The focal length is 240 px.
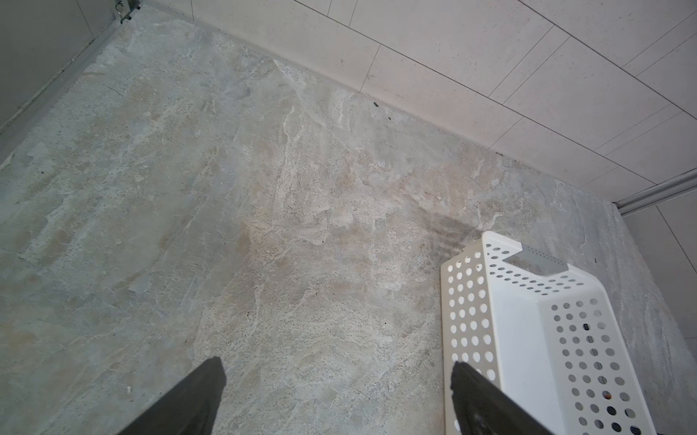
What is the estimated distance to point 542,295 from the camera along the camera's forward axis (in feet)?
1.223

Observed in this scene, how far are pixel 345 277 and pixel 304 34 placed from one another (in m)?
0.369

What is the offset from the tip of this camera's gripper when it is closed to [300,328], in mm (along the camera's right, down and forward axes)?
(-43, 50, 150)

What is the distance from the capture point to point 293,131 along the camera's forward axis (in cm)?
34.9

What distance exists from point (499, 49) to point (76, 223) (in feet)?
1.923

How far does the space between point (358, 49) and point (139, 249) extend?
0.406 meters

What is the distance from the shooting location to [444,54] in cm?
40.6

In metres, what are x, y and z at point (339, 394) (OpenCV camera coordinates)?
(-0.003, 0.155, 0.233)

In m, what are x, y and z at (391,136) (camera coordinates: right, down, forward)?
(0.083, -0.137, 0.418)

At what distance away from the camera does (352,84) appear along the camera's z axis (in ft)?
1.469

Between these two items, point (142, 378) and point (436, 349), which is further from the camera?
point (436, 349)

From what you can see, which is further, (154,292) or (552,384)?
(552,384)

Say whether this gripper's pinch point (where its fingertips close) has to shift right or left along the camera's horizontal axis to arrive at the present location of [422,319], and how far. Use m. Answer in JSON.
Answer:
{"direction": "right", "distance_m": 0.097}

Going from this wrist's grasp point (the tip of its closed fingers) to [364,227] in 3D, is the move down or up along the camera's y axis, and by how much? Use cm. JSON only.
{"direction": "up", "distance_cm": 4.3}

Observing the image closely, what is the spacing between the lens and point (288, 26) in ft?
1.273

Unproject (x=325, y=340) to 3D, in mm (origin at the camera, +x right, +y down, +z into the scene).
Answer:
(-18, 114, 249)

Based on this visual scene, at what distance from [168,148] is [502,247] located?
0.411 meters

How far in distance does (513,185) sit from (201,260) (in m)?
0.549

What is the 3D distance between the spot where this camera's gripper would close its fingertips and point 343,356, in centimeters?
17.2

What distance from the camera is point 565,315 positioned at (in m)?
0.350

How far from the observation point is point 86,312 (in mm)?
195

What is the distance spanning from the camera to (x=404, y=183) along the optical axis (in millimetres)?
381

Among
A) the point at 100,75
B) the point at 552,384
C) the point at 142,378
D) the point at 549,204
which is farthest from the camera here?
the point at 549,204

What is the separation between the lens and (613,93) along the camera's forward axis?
1.427 ft

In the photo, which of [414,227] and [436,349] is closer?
[436,349]

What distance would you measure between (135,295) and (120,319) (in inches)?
0.75

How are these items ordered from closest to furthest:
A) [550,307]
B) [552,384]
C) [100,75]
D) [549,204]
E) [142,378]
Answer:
1. [142,378]
2. [100,75]
3. [552,384]
4. [550,307]
5. [549,204]
